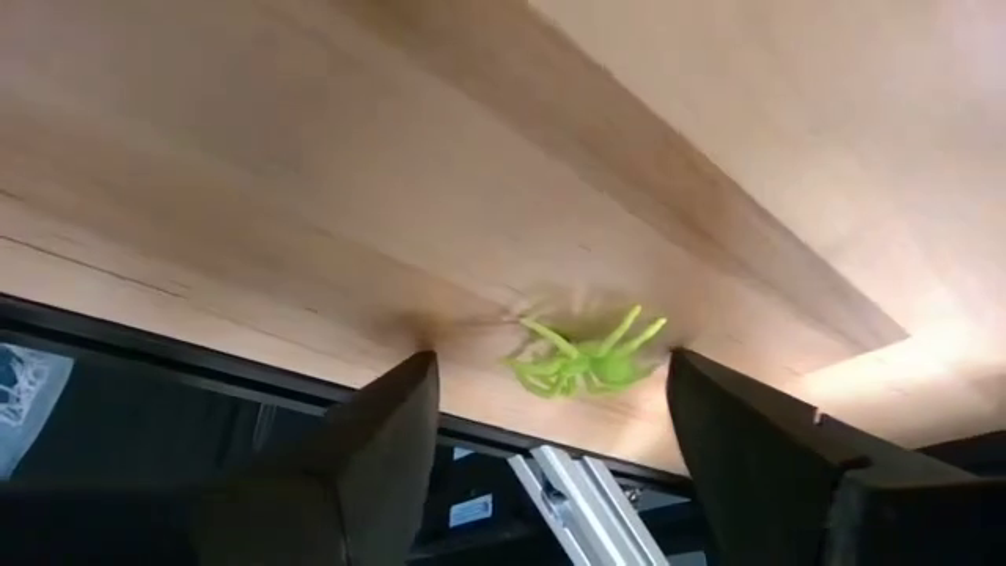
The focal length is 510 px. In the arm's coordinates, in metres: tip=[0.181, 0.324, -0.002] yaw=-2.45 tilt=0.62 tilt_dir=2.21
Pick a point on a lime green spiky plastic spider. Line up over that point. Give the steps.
Lime green spiky plastic spider: at (585, 360)
Where the gripper would land: (562, 369)
Error right in the image ≈ 0.004 m
Error up in the image ≈ 0.005 m
Image right, in the arm's axes = (cos(yaw), sin(yaw)) = (cos(-2.45), sin(-2.45)) = (-0.770, -0.638)
Image up, in the arm's axes = (-sin(yaw), cos(yaw)) = (0.638, -0.770)
Move = error right × image right + error up × image up = 0.004 × (-0.770, -0.638) + 0.005 × (0.638, -0.770) = (0.000, -0.006) m
Goal = tip + move = (0.181, 0.324) + (0.000, -0.006) = (0.181, 0.318) m
Length of the move = √(0.000² + (-0.006)²) = 0.006 m
Already lined up (within 0.02 m)? 0.006 < 0.02, so yes
